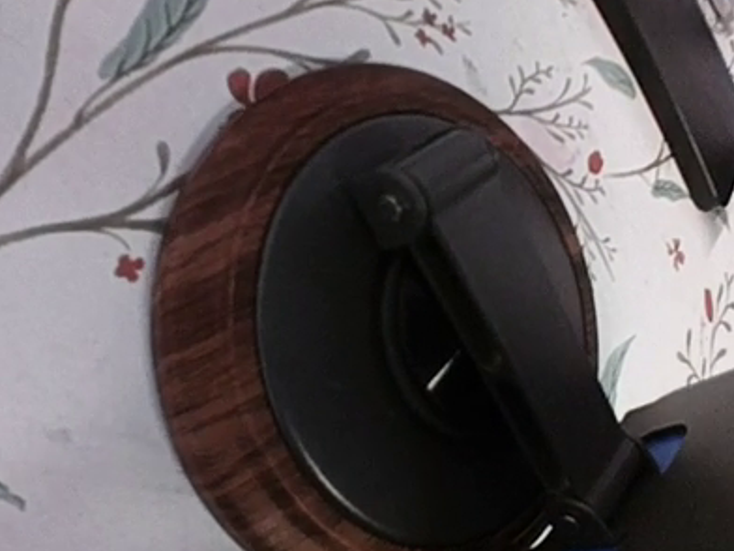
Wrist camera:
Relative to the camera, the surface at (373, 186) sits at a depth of 8.5 centimetres.
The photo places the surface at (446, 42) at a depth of 12.7 centimetres.
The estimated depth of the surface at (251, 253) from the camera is 8.4 centimetres.
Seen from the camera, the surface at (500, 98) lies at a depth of 13.4 centimetres.
